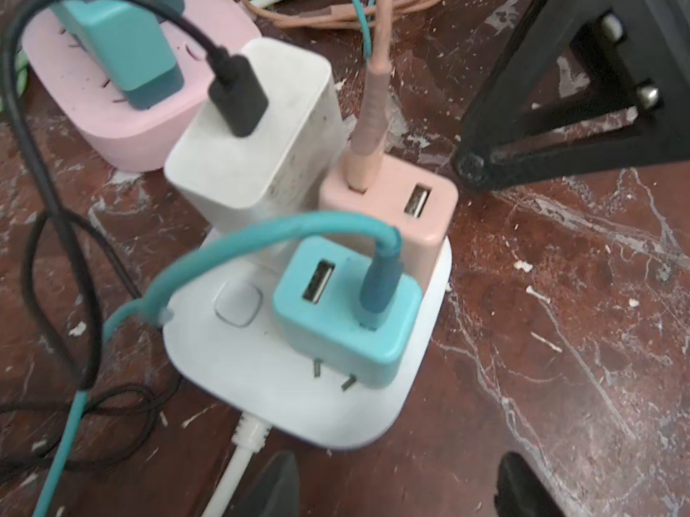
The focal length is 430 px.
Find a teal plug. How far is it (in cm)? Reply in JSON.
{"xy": [344, 317], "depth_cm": 12.0}
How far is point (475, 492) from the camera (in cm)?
17.1
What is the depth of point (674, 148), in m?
0.131
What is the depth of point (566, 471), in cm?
17.7
